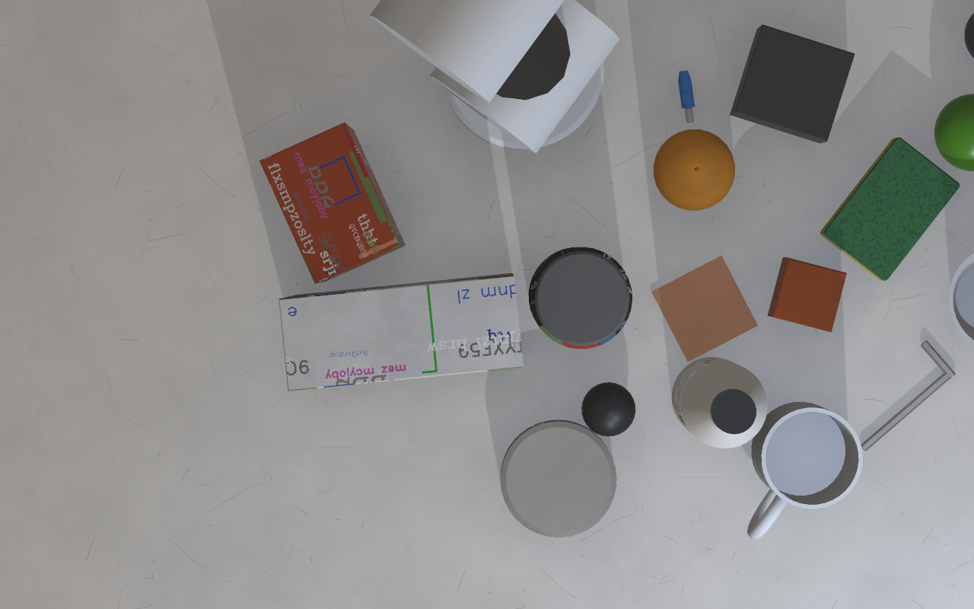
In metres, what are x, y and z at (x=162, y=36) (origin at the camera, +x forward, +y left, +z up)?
(2.561, 0.240, 0.198)

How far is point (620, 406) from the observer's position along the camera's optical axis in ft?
8.29

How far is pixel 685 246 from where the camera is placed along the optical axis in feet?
8.41

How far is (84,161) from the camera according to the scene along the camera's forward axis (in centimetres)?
256.2

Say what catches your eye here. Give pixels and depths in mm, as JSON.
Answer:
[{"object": "box", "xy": [332, 202], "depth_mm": 2402}, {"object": "sponge", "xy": [889, 208], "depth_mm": 2533}]

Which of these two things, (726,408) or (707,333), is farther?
(707,333)

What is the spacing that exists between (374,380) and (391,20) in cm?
34.1

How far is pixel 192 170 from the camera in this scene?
2562 millimetres

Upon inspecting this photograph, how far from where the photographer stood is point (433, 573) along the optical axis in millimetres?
2567

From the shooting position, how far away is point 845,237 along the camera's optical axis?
99.75 inches

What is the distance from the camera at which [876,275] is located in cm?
253.7

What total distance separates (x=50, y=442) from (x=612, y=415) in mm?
417

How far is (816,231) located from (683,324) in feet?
0.39

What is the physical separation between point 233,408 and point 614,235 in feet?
1.02

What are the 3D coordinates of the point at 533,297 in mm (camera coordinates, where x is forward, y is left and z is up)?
(2451, -33, 5)

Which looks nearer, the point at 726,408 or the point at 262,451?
the point at 726,408

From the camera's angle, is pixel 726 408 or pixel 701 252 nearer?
pixel 726 408

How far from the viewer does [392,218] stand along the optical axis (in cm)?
252.3
